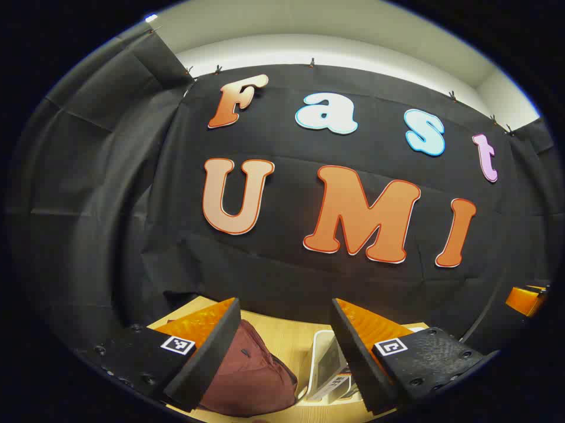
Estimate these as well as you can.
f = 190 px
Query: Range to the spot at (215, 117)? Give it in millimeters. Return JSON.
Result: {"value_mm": 681}
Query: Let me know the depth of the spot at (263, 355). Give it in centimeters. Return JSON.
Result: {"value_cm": 35.1}
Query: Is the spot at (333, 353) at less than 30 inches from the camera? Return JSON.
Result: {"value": true}
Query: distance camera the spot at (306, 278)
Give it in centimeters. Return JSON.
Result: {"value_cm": 61.3}
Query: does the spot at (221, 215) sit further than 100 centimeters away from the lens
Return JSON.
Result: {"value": false}
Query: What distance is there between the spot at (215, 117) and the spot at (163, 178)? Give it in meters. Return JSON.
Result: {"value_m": 0.371}
